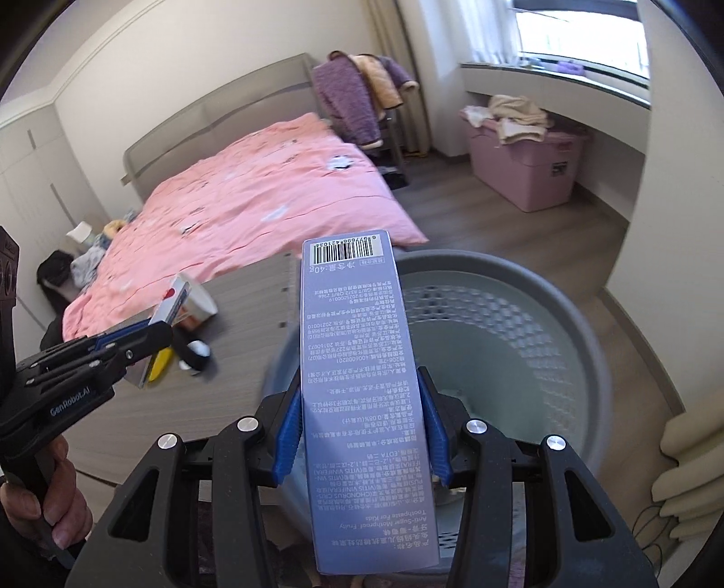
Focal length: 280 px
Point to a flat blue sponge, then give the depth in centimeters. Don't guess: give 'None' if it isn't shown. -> None
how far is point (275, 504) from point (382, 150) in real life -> 213.6 cm
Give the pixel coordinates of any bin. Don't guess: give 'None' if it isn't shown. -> (565, 316)
